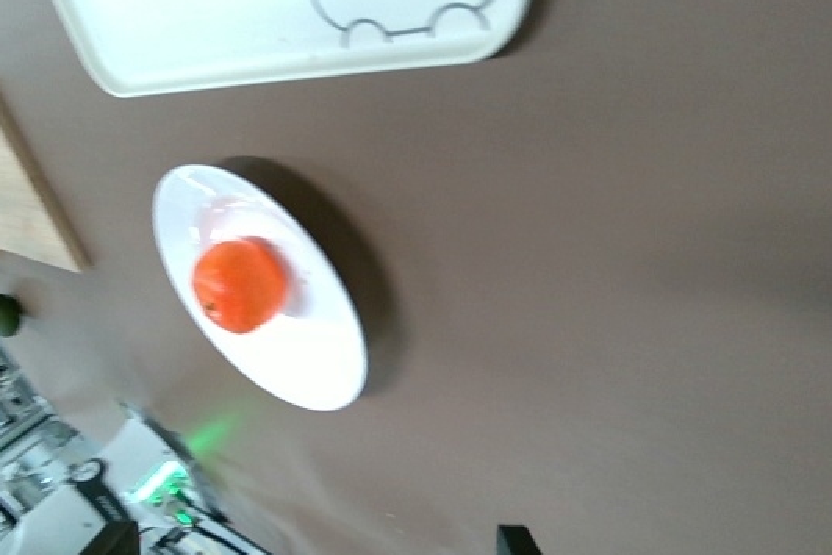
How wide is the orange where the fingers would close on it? Around 7.0 centimetres.
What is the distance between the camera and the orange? Around 44.5 centimetres.
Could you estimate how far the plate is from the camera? Around 50.5 centimetres.
